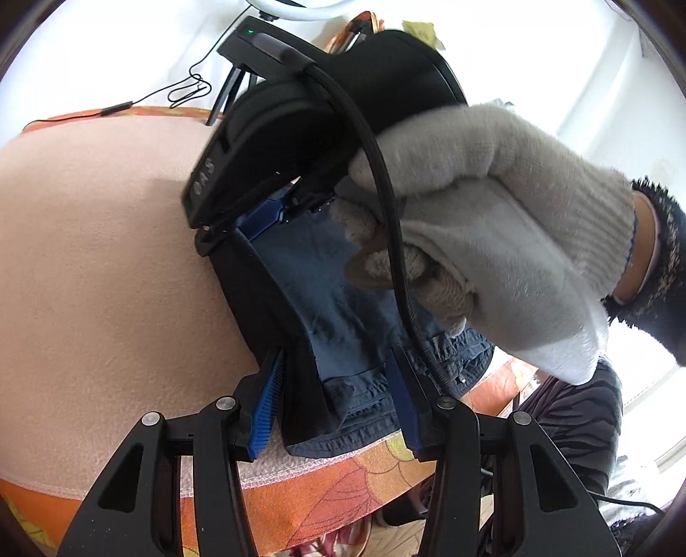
the black stand at (227, 91) z distance from camera	13 inches.
measured depth of the orange floral tablecloth at (322, 493)	4 inches.
the spot at pixel (305, 265) camera range	8 inches.
Distance (the orange floral tablecloth at (322, 493), the black stand at (227, 91))	20 inches.
